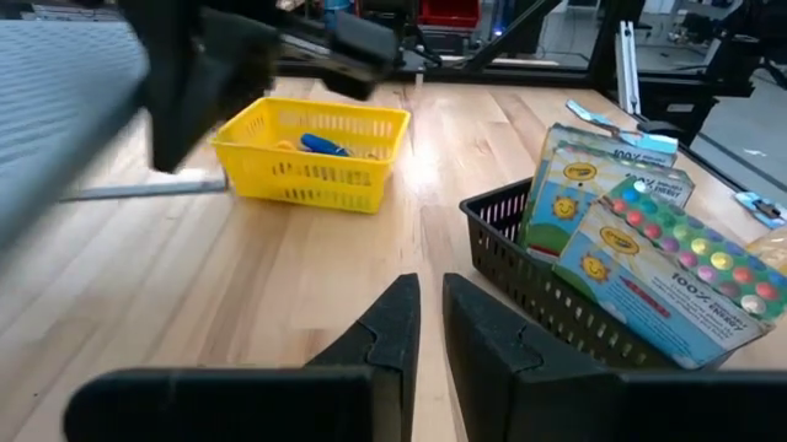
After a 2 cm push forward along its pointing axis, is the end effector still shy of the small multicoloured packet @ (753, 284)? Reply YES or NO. YES
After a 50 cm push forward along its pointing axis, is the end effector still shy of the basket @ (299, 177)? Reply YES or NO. NO
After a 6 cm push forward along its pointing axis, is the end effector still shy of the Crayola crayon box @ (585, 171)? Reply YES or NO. YES
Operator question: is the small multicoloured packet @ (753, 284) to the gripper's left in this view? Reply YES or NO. NO
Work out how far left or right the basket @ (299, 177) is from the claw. left 3.6 in
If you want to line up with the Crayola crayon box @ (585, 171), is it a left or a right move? right
